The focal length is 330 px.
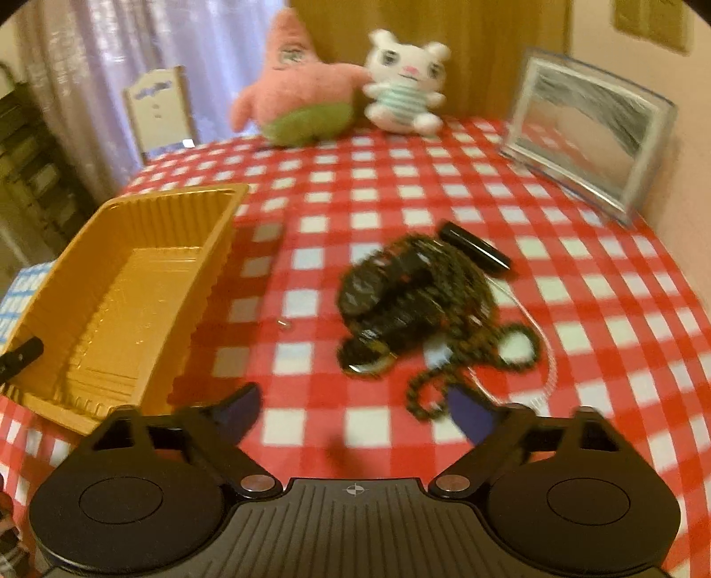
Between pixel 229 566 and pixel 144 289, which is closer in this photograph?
pixel 229 566

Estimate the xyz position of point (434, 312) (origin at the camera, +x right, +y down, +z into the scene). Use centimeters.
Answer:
(5.3, 0.3, 21.9)

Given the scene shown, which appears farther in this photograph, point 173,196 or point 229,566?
point 173,196

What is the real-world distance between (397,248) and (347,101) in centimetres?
32.1

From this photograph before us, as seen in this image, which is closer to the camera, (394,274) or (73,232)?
(394,274)

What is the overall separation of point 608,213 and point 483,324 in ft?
0.828

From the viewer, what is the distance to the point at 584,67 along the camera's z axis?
25.2 cm

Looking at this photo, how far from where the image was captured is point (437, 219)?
0.333m

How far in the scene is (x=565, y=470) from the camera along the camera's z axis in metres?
0.053

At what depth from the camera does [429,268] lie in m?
0.245

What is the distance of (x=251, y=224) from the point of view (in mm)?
368

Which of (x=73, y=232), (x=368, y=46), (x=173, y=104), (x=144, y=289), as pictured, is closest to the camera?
(x=144, y=289)

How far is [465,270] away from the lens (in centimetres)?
26.0

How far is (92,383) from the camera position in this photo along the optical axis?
9.37 inches

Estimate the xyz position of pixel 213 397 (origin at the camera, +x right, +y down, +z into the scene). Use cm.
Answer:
(-10.6, 6.8, 22.8)

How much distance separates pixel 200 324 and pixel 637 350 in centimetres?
38.4

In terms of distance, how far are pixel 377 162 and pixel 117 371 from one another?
1.334ft

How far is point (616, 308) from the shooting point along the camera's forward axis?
23.3 centimetres

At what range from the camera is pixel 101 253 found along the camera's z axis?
305 mm

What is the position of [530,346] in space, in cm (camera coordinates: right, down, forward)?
(13.2, 2.9, 22.5)

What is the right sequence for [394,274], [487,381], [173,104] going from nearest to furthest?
[487,381] < [394,274] < [173,104]

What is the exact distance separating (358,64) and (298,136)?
0.180 m

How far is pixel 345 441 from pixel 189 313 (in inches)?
6.03
